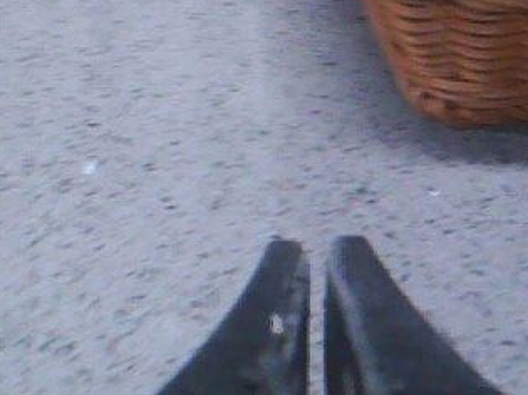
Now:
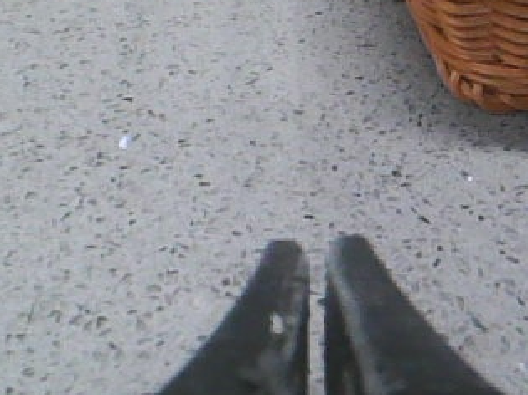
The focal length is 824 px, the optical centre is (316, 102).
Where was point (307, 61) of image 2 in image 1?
[272, 81]
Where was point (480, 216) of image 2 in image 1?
[446, 230]
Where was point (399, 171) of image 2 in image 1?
[365, 188]
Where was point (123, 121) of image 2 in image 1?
[89, 147]
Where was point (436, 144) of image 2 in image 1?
[401, 160]
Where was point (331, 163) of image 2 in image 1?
[297, 182]
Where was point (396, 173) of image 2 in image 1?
[362, 190]
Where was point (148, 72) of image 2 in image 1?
[113, 97]
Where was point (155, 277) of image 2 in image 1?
[123, 301]
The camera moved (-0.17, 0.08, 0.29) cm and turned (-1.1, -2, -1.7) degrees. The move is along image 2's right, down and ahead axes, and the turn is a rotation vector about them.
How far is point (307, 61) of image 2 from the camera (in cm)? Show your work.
Same point in image 1: (272, 81)
Lens distortion: small
Without the rotation = (272, 81) rotated by (1.1, 2, 1.7) degrees = (302, 64)
Shift in x = 302 - 307 = -5 px, too small to triangulate
Depth by eye ≈ 24.5 cm
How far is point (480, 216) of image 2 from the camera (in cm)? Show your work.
Same point in image 1: (446, 230)
Lens distortion: small
Without the rotation = (446, 230) rotated by (1.1, 2, 1.7) degrees = (472, 219)
Shift in x = 472 - 480 = -8 px, too small to triangulate
Depth by eye ≈ 19.7 cm
